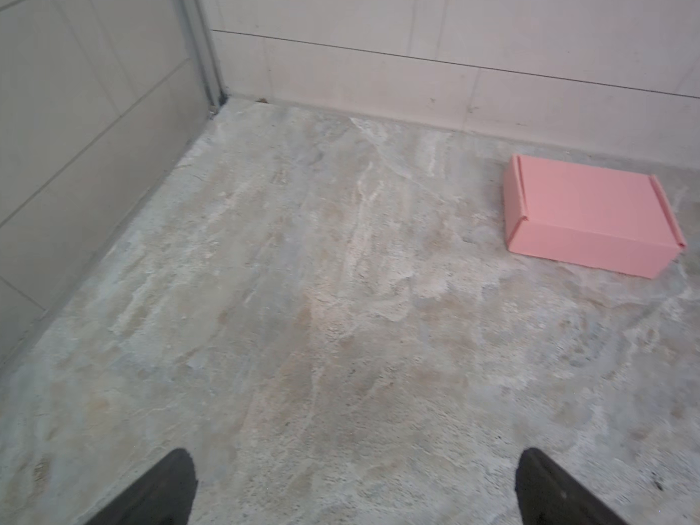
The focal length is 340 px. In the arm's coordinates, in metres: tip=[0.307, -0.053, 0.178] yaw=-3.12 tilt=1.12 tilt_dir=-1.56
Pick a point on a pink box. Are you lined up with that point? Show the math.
Pink box: at (587, 217)
Going straight down, the gripper lands at: (344, 516)
Gap right in the image ≈ 0.243 m
Gap up in the image ≈ 0.227 m
Image right, in the arm's axes = (cos(yaw), sin(yaw)) = (cos(-3.12), sin(-3.12)) = (-1.000, -0.022)
Image up, in the arm's axes = (-sin(yaw), cos(yaw)) = (0.022, -1.000)
Move = gap right · image right + gap up · image up = 0.243 · (-1.000, -0.022) + 0.227 · (0.022, -1.000) = (-0.238, -0.232) m
New position = tip + move = (0.307, -0.053) + (-0.238, -0.232) = (0.069, -0.285) m
Length of the move = √((-0.238)² + (-0.232)²) = 0.332 m
Lined up (within 0.02 m)? 0.332 ≥ 0.02, so no
